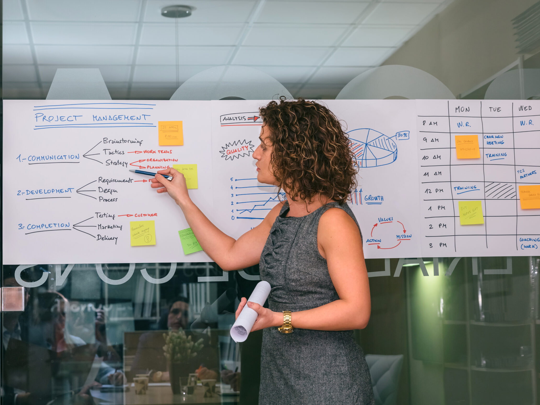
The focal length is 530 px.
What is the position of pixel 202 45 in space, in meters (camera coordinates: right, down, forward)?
(-0.28, -0.64, 2.16)

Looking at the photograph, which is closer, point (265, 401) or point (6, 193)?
point (265, 401)

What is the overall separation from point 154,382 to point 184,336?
20 cm

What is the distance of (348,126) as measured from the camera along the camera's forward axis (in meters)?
2.18

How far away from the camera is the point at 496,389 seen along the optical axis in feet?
7.34

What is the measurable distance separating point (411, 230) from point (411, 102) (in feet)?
1.74

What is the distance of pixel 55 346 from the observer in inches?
77.4

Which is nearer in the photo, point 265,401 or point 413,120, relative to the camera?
point 265,401

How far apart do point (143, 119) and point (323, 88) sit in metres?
0.74

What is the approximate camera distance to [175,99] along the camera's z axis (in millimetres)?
2085

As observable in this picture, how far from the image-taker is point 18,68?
2018 millimetres

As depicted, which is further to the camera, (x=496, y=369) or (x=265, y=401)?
(x=496, y=369)

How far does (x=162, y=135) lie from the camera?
2.05m

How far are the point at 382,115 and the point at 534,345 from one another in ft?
3.79

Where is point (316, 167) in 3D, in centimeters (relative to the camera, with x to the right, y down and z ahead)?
(14, -10, 154)

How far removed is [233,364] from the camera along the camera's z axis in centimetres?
206

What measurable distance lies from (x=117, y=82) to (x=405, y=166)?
1.21 meters

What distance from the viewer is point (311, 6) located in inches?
88.2

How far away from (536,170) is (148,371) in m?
1.79

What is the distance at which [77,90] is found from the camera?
2.05 m

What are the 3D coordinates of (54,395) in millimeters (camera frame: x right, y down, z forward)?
(-806, 721, 1958)
